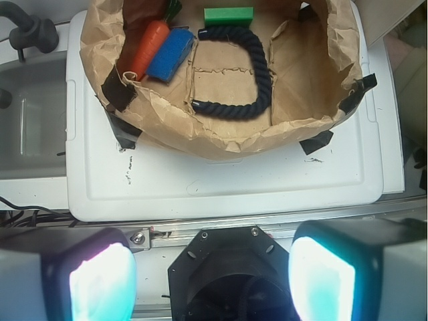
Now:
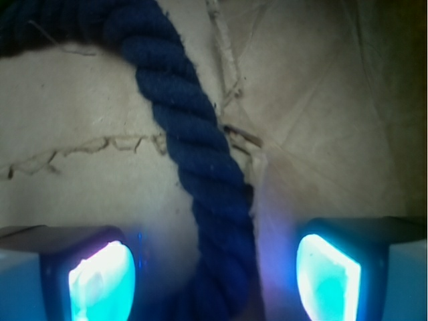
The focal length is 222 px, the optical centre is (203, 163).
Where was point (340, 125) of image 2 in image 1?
[297, 75]
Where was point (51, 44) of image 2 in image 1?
[226, 41]
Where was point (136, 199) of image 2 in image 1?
[243, 83]
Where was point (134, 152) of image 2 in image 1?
[244, 73]
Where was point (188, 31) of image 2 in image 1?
[262, 45]
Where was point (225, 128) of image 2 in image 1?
[268, 69]
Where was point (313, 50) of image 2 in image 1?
[293, 55]
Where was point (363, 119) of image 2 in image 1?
[304, 74]
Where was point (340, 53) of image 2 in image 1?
[301, 56]
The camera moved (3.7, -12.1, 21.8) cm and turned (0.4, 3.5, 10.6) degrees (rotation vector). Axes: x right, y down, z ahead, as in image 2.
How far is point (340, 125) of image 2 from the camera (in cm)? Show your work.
Match in image 1: (297, 75)
Lens distortion: too large to triangulate
Depth by eye ≈ 7.3 cm
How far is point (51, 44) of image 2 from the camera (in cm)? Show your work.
Match in image 1: (226, 41)
Lens distortion: too large to triangulate
Depth by eye ≈ 7.4 cm
